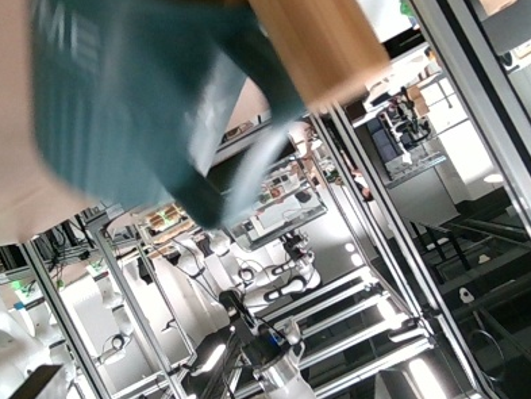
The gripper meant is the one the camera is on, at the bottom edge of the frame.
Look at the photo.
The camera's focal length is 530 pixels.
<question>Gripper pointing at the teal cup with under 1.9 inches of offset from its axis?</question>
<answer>No</answer>
